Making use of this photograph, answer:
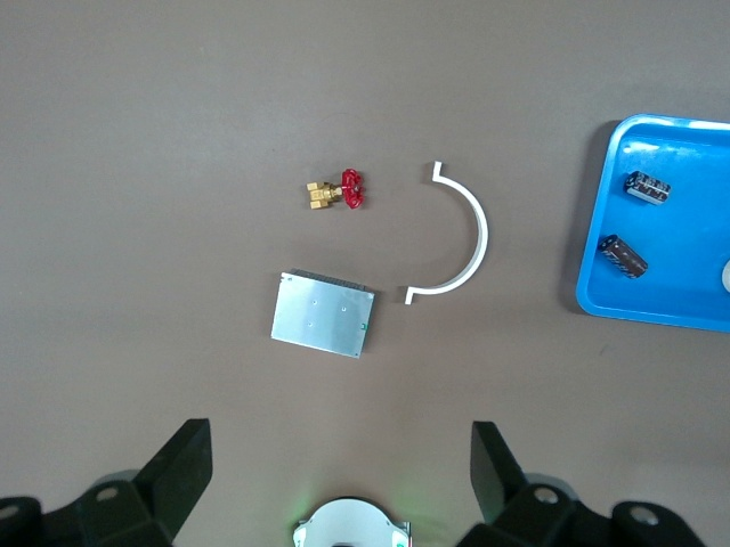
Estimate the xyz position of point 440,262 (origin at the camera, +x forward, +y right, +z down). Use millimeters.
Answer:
(627, 102, -22)

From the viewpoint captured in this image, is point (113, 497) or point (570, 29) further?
point (570, 29)

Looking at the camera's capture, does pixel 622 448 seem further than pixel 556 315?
Yes

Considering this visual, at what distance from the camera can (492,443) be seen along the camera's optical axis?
0.13 meters

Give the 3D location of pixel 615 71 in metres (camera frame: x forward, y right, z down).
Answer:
(0.561, 0.316, -0.266)

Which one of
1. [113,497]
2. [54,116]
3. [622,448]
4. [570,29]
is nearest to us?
[113,497]

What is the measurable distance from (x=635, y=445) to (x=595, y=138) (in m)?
0.47

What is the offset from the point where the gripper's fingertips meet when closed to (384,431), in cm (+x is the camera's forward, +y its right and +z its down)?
(52.5, 3.6, 17.7)

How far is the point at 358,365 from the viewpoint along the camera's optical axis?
667 mm

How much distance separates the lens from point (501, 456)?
124mm

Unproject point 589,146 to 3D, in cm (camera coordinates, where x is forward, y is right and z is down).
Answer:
(58.2, 29.2, -17.5)

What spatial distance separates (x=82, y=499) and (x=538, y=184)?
0.60 metres

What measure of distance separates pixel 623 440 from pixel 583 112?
1.606ft

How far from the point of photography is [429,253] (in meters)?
0.62

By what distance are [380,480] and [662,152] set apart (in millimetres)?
629

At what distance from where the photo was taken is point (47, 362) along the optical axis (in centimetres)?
69.4

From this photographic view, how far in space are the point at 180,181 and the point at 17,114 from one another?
0.24 meters

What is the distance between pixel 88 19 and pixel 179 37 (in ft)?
0.40

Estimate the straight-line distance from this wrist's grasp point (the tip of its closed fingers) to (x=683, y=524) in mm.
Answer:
105

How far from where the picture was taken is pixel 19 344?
0.69 metres

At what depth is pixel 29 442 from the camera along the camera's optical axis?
28.67 inches

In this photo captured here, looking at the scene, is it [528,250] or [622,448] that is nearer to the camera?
[528,250]

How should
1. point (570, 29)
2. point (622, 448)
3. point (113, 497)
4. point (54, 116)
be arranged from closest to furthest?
point (113, 497) < point (570, 29) < point (54, 116) < point (622, 448)

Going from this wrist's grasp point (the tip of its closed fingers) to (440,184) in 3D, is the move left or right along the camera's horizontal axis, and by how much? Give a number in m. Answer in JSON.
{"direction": "right", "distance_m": 0.109}

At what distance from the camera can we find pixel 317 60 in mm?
577

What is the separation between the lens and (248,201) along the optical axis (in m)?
0.62

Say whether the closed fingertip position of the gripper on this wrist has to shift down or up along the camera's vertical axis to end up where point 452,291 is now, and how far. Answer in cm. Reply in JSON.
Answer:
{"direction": "up", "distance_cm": 4.4}
